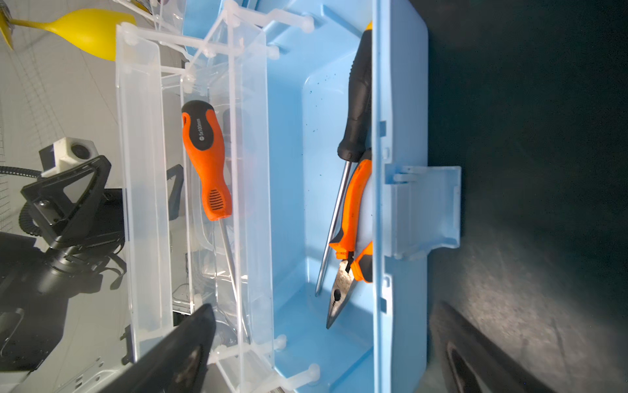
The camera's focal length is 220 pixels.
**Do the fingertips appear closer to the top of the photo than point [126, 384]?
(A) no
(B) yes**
(B)

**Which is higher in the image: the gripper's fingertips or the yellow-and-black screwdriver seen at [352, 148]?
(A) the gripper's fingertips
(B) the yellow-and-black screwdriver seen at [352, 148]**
(B)

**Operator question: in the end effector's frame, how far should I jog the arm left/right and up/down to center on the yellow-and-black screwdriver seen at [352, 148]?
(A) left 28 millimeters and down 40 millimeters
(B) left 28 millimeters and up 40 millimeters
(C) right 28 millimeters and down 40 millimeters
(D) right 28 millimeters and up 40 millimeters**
(D)

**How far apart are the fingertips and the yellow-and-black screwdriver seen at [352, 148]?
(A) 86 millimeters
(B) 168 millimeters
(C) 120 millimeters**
(C)

